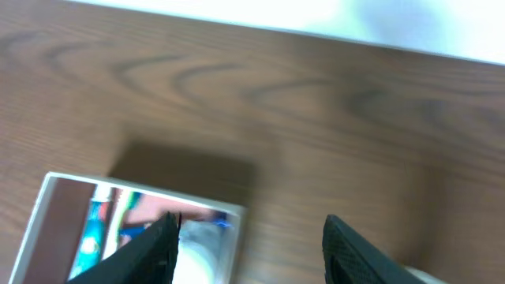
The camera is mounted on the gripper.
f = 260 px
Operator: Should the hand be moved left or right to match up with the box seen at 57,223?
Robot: Left
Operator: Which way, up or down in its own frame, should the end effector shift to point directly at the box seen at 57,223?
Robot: Down
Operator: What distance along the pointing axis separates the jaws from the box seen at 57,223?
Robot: 13.5 centimeters
